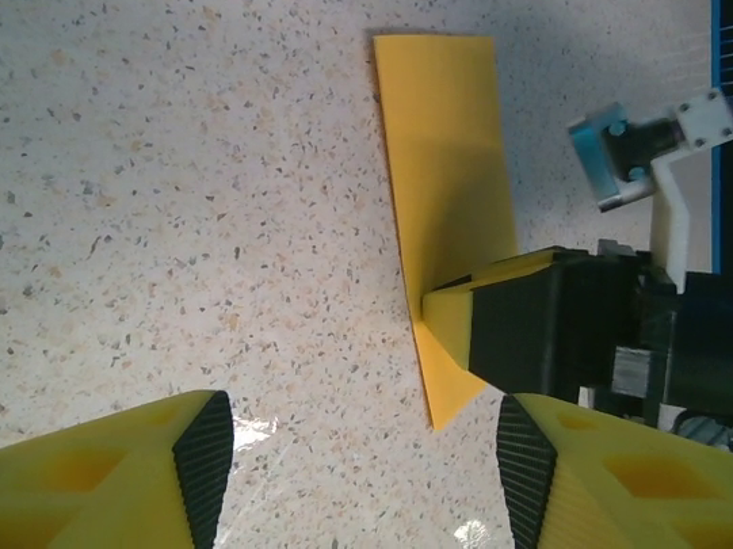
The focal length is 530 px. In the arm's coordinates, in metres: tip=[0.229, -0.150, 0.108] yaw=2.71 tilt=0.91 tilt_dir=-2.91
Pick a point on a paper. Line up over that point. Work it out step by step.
Paper: pixel (436, 80)
Spot straight below the gripper: (139, 340)
Gap right in the picture ≈ 0.146 m
Gap up in the picture ≈ 0.113 m
Picture right, in the arm's axes = (cos(yaw), sin(yaw)) = (cos(2.71), sin(2.71)) = (-0.908, 0.418)
Picture up, in the arm's axes = (-sin(yaw), cos(yaw)) = (-0.418, -0.908)
Move = gap right × picture right + gap up × picture up = 0.146 × (-0.908, 0.418) + 0.113 × (-0.418, -0.908) = (-0.180, -0.042) m
New position = tip + move = (0.229, -0.150) + (-0.180, -0.042) = (0.049, -0.192) m
Length of the move = √((-0.180)² + (-0.042)²) = 0.185 m
Lined up before the move (within 0.02 m)? 0.185 ≥ 0.02, so no
